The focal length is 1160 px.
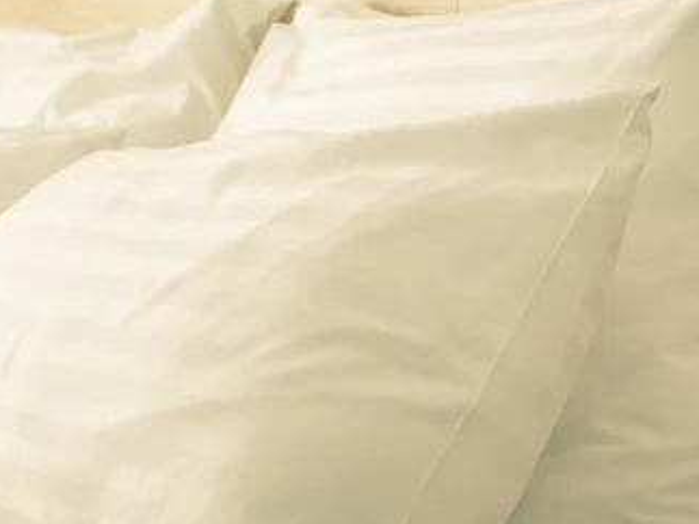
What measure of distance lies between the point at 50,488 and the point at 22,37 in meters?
1.34

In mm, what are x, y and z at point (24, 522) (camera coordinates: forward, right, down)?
(827, -231, 186)

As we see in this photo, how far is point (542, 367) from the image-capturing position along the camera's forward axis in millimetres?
760

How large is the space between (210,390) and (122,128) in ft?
2.63

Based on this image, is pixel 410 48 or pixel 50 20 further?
pixel 50 20

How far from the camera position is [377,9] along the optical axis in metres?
1.56

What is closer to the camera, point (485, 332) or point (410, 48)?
point (485, 332)

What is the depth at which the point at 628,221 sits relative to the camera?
0.87m

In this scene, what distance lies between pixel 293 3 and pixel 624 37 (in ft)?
2.64

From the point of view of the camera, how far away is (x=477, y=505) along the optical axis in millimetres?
731

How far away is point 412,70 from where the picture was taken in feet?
3.53

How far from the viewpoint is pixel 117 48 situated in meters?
1.78

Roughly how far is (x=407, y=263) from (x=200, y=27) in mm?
905

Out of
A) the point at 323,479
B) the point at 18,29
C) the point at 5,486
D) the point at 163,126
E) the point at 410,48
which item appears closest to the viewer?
the point at 323,479

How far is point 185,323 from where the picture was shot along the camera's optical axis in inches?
30.7

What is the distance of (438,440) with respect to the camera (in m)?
0.72

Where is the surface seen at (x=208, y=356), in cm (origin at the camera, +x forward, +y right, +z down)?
(75, -9, 6)

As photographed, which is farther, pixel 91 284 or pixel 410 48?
pixel 410 48

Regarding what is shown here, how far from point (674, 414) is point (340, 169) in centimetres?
29

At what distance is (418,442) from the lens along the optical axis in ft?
2.34

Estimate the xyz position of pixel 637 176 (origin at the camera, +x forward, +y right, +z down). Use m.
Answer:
(0.78, 0.19, -0.06)

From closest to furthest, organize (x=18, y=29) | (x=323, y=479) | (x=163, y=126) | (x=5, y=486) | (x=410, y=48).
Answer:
(x=323, y=479)
(x=5, y=486)
(x=410, y=48)
(x=163, y=126)
(x=18, y=29)

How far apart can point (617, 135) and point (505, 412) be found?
201 mm
